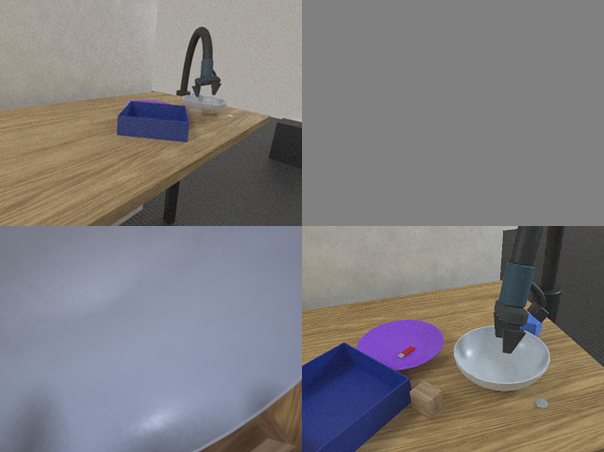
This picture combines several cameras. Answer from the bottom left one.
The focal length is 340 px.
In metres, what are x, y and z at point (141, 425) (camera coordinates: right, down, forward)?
(-0.005, 0.042, 0.167)

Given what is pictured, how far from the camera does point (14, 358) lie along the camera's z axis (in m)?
0.145

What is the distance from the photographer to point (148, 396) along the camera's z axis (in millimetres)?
169

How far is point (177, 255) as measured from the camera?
145 mm

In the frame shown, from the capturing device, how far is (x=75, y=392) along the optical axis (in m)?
0.161

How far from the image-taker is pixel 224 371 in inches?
6.47

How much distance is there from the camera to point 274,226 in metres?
0.133

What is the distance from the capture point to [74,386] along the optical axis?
6.34 inches

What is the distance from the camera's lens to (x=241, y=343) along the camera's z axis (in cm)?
16.0

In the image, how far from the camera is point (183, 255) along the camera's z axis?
14.6 centimetres
